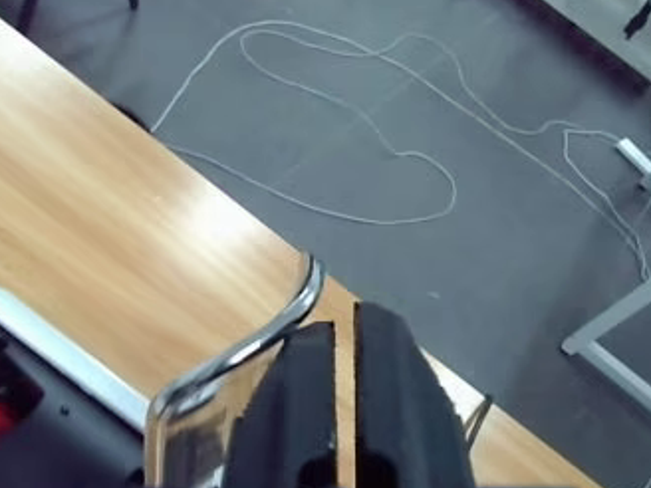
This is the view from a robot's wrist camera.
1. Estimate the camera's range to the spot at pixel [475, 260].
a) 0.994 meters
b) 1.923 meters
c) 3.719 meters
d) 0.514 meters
b
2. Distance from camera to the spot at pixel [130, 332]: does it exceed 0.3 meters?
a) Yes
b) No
a
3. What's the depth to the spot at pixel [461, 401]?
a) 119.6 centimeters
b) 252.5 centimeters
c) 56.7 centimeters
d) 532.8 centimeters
c
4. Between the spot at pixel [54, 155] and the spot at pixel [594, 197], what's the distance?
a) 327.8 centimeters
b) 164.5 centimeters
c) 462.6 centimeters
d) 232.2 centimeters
d
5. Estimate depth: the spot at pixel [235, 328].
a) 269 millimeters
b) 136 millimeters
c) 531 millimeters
c
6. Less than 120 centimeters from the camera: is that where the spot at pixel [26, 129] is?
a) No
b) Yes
b
